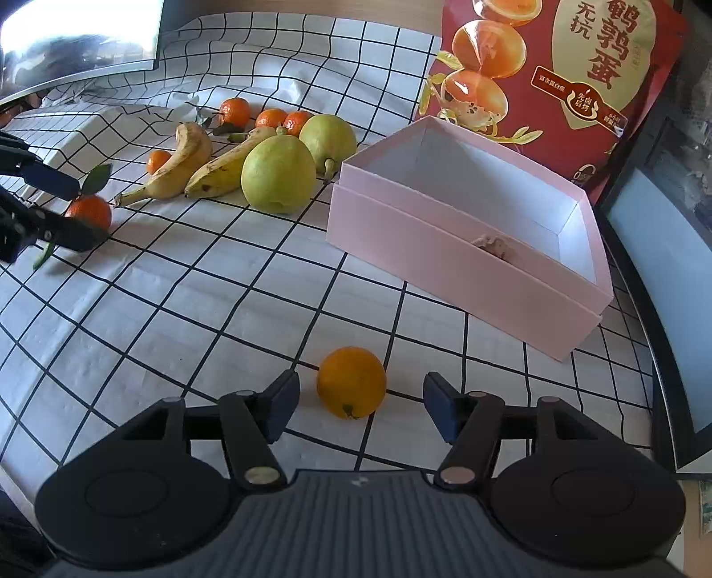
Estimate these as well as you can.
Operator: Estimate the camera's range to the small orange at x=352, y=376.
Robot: 5.7 in
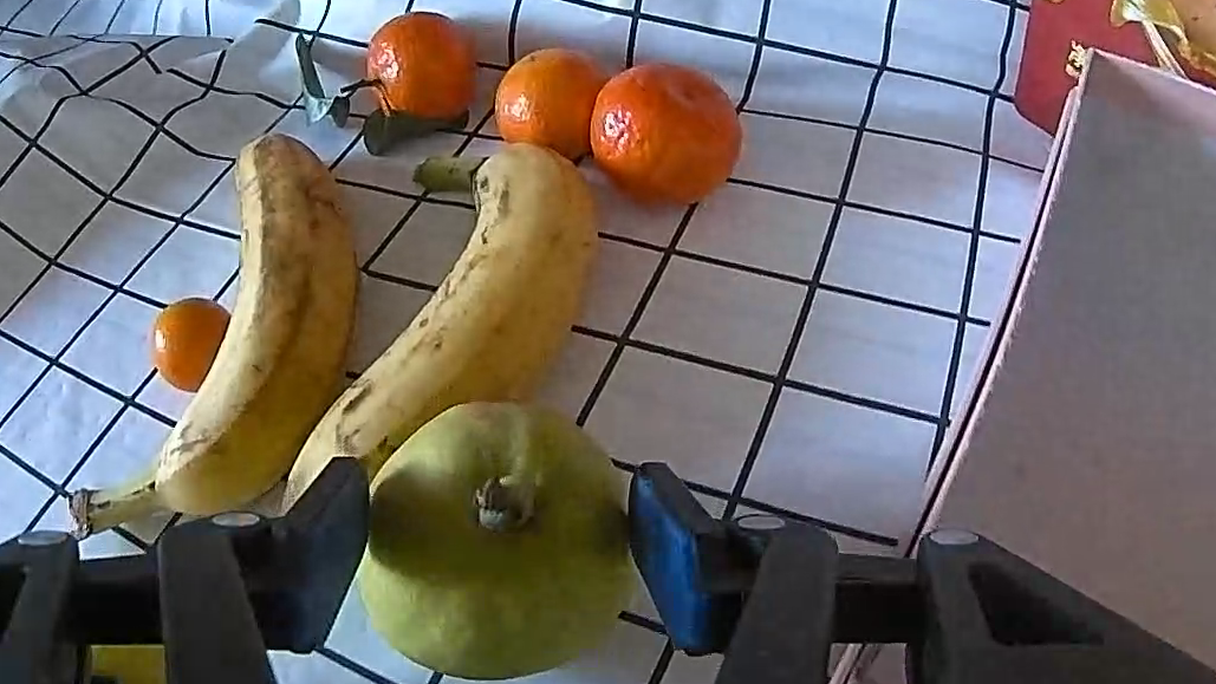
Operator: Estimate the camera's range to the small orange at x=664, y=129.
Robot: 10.5 in
